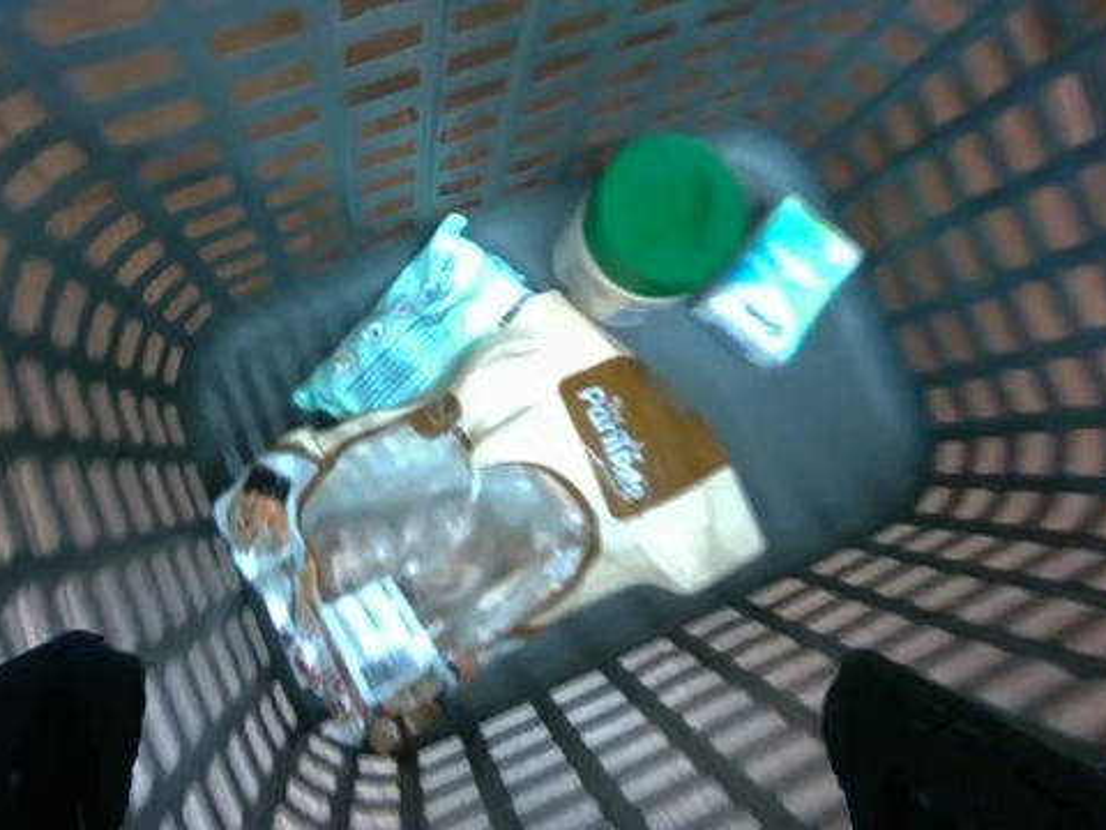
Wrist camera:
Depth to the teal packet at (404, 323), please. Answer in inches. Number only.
13.9
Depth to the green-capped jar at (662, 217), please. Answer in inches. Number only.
12.7
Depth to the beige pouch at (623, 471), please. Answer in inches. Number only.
12.9
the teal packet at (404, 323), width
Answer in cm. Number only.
4.7
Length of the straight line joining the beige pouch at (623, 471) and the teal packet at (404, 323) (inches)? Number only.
4.8
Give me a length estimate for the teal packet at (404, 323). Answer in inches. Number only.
4.4
